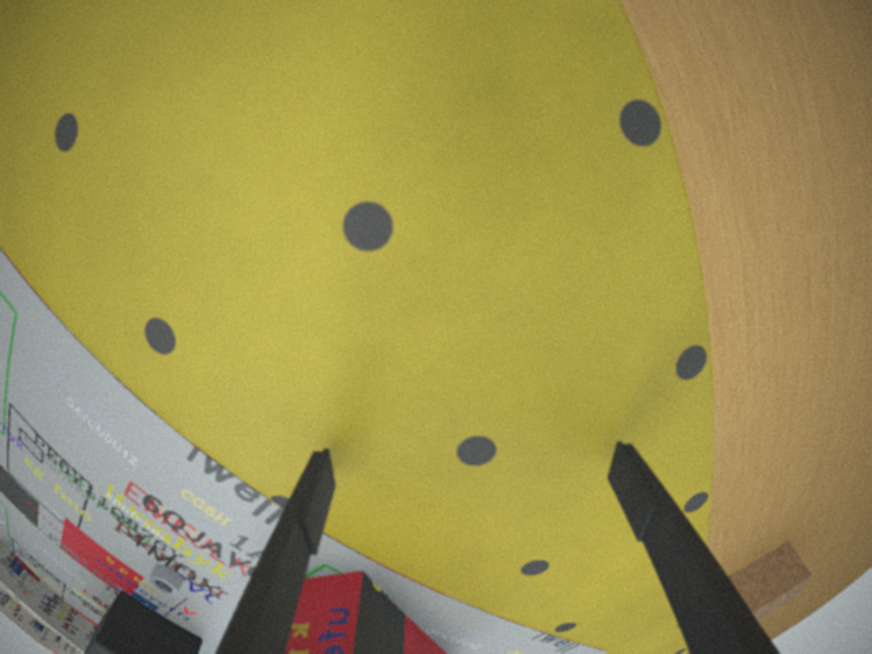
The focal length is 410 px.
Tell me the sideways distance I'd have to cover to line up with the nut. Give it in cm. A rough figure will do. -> left: 11
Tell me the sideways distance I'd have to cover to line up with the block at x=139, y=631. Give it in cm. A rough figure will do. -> left: 15
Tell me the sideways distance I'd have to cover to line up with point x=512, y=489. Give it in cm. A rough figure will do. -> right: 1
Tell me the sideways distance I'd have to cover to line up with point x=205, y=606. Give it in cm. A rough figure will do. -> left: 11
